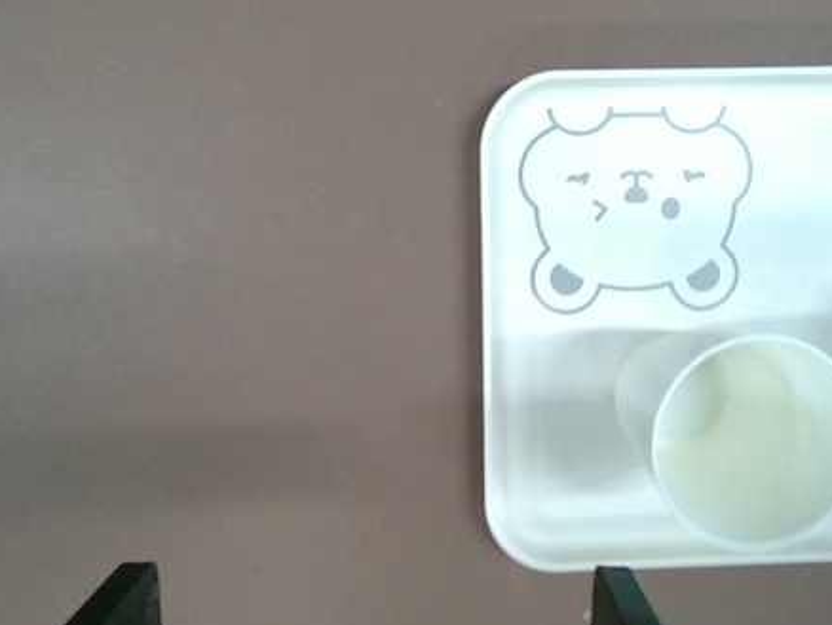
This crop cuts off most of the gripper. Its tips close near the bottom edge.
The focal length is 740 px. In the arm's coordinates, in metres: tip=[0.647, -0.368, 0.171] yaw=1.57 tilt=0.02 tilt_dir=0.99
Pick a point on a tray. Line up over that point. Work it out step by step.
Tray: pixel (823, 206)
Going straight down, the gripper lands at: (393, 424)
Error right in the picture: about 0.195 m
Error up in the picture: about 0.095 m
Picture right, in the arm's axes = (cos(yaw), sin(yaw)) = (cos(1.57), sin(1.57)) = (0.001, 1.000)
Picture up, in the arm's axes = (-sin(yaw), cos(yaw)) = (-1.000, 0.001)
Move = error right * picture right + error up * picture up = 0.195 * (0.001, 1.000) + 0.095 * (-1.000, 0.001) = (-0.095, 0.195) m
Goal = tip + move = (0.647, -0.368) + (-0.095, 0.195) = (0.552, -0.173) m
Length of the move = sqrt((-0.095)^2 + 0.195^2) = 0.217 m
Lined up before moving (within 0.02 m)? 0.217 >= 0.02, so no
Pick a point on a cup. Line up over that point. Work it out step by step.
Cup: pixel (743, 424)
Going straight down, the gripper lands at: (393, 424)
Error right in the picture: about 0.162 m
Error up in the picture: about -0.005 m
Picture right, in the arm's axes = (cos(yaw), sin(yaw)) = (cos(1.57), sin(1.57)) = (0.001, 1.000)
Picture up, in the arm's axes = (-sin(yaw), cos(yaw)) = (-1.000, 0.001)
Move = error right * picture right + error up * picture up = 0.162 * (0.001, 1.000) + (-0.005) * (-1.000, 0.001) = (0.005, 0.162) m
Goal = tip + move = (0.647, -0.368) + (0.005, 0.162) = (0.652, -0.206) m
Length of the move = sqrt(0.005^2 + 0.162^2) = 0.162 m
Lined up before moving (within 0.02 m)? 0.162 >= 0.02, so no
